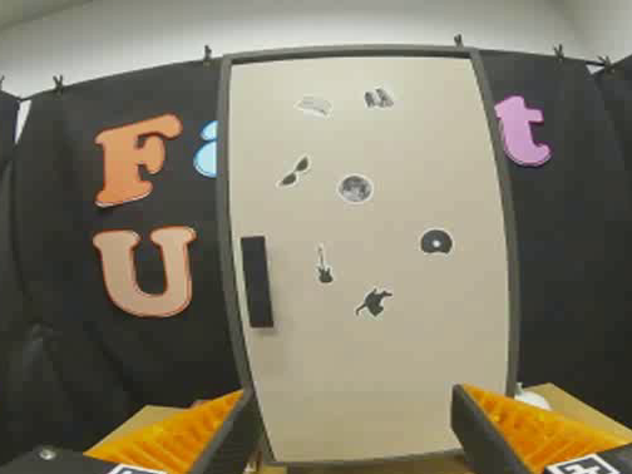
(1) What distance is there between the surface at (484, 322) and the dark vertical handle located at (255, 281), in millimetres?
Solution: approx. 328mm
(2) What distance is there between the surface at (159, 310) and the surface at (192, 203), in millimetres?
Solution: approx. 364mm
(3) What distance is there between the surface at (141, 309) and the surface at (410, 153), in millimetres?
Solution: approx. 933mm
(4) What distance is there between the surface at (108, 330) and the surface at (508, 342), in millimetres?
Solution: approx. 1103mm
